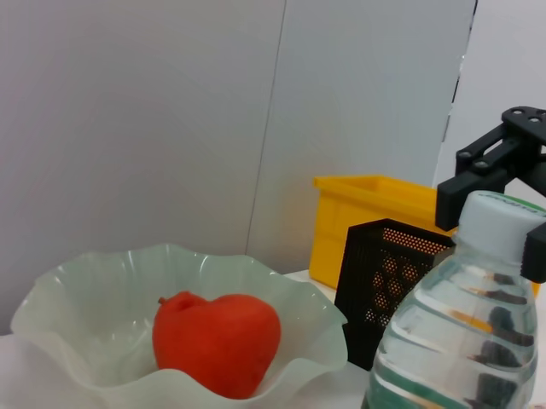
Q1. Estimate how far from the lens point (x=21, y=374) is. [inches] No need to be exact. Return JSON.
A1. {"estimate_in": 14}

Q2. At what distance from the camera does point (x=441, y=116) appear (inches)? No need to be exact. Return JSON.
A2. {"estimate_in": 33}

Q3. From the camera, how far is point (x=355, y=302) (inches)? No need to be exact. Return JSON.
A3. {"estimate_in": 16}

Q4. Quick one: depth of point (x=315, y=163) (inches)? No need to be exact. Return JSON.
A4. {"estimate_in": 26}

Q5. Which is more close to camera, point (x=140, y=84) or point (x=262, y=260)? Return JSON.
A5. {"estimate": "point (x=140, y=84)"}

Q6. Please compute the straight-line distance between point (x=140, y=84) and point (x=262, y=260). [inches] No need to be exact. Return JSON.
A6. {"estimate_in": 11}

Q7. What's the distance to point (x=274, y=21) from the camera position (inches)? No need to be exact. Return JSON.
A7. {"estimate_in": 21}

